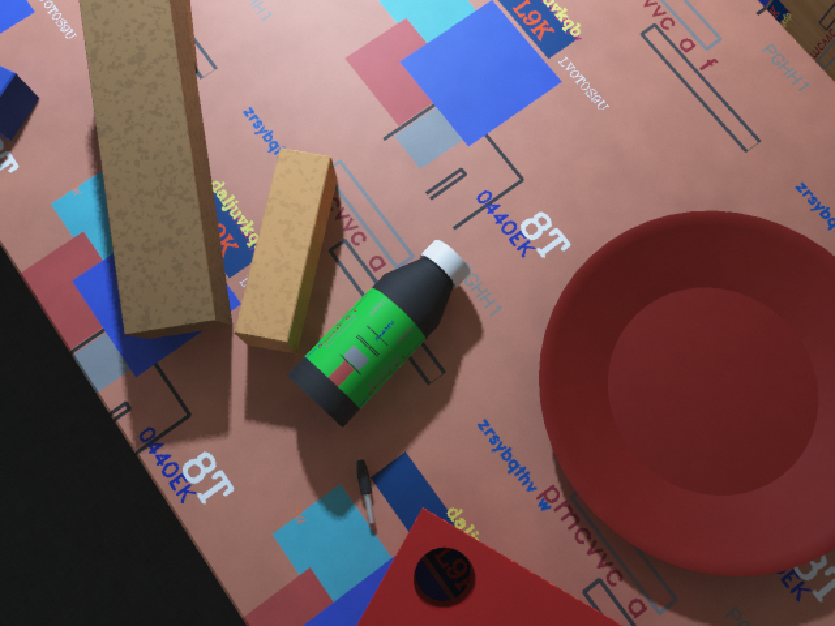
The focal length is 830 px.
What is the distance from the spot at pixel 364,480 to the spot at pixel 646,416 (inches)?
7.0 inches
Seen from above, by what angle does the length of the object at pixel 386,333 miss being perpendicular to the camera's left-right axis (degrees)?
46 deg
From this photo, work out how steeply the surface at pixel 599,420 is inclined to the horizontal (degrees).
22 deg
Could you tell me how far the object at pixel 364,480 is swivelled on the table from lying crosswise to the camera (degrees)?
78 deg
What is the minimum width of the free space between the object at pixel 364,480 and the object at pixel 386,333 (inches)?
0.9 inches
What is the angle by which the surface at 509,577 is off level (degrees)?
0 deg
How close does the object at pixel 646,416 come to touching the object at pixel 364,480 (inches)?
4.3 inches
